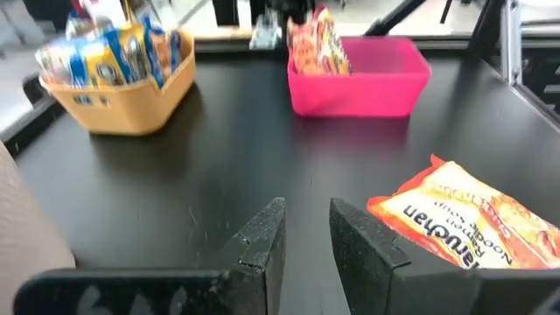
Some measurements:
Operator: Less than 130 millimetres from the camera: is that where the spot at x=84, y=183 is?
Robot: Nope.
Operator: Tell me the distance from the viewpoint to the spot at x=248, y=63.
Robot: 538 millimetres.
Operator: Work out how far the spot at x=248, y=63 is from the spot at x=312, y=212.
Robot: 359 millimetres.
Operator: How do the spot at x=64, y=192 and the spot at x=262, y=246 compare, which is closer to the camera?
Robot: The spot at x=262, y=246.
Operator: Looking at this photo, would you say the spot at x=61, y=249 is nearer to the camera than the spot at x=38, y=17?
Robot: Yep.
